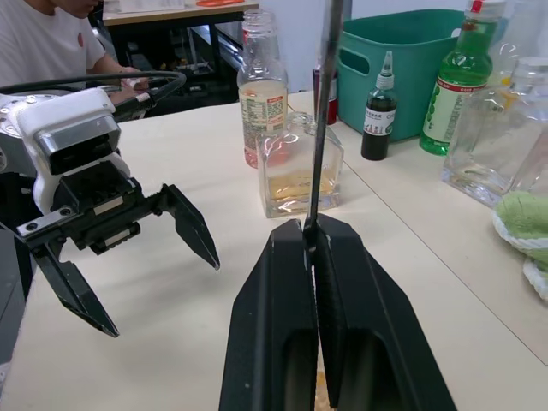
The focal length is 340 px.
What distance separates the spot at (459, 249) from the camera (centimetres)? 34.3 cm
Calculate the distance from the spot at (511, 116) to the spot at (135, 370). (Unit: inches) 17.1 in
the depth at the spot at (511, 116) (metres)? 0.355 m
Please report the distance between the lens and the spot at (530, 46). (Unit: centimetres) 42.7 cm
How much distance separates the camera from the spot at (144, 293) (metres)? 0.310 m
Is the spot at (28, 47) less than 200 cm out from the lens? Yep
